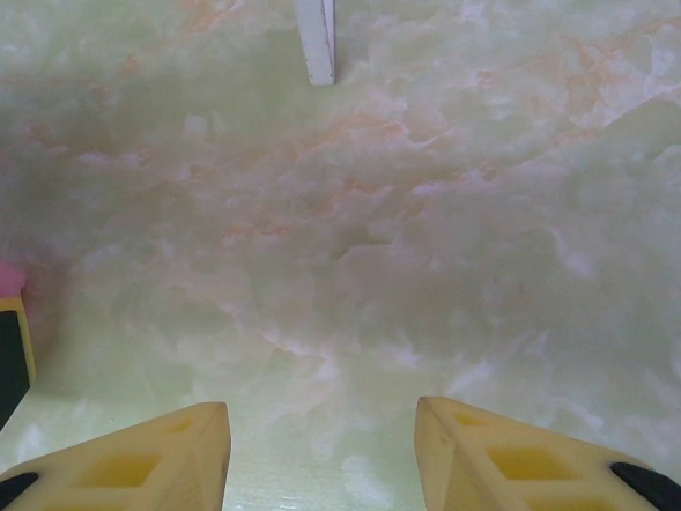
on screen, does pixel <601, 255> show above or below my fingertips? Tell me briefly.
Pixel <601, 255> appears above the fingertips in the image.
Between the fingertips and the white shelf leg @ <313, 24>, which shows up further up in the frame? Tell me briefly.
In the frame, the white shelf leg @ <313, 24> appears further up.
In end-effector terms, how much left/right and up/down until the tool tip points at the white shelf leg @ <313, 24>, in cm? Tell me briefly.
The offset is 0.2 cm left and 7.7 cm up.
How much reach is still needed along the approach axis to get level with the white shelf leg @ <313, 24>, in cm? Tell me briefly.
About 13.8 cm along the axis.
